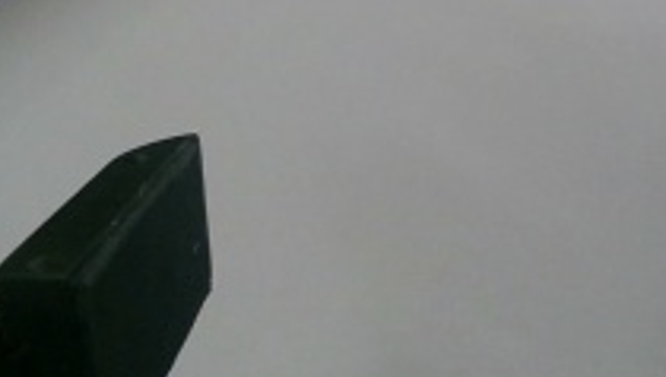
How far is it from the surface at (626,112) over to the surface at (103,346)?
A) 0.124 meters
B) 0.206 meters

B)

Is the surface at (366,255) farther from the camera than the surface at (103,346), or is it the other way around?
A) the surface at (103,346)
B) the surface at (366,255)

B)

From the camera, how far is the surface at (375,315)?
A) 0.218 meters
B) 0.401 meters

A)

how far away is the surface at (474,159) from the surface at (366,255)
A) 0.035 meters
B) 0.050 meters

B)

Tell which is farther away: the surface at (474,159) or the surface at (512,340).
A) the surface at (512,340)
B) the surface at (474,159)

B)

